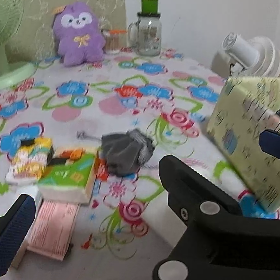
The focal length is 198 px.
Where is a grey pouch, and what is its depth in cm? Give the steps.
Position in the image: (125, 151)
Edge pixels: (115, 132), (118, 177)
Size in the image = √((118 − 115)² + (177 − 132)²) = 45 px
Physical size ≈ 5.4 cm
Distance = focal length × physical size ÷ size in the image = 198 × 5.4 ÷ 45 = 23.8 cm
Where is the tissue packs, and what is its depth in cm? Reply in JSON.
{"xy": [51, 170], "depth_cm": 20.4}
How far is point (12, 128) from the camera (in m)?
0.320
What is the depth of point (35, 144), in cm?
24.8
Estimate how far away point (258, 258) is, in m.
0.042
